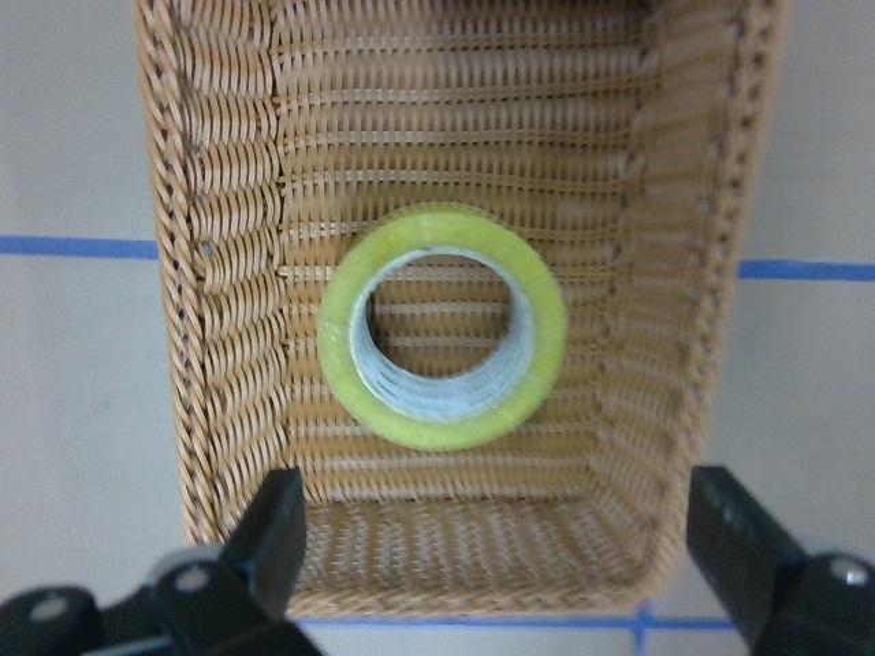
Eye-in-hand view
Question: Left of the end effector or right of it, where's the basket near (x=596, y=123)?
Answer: Right, no doubt.

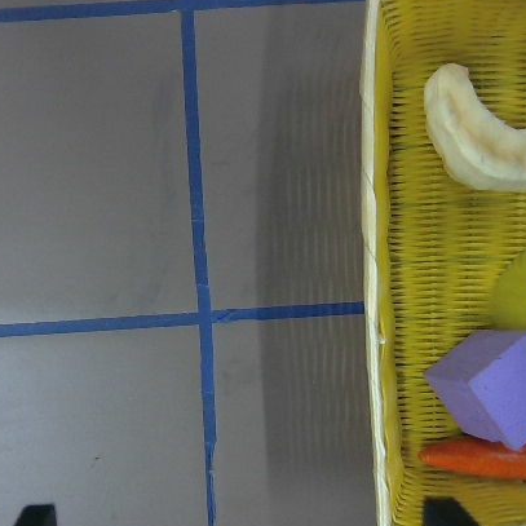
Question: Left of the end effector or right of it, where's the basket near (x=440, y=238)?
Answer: Right, no doubt.

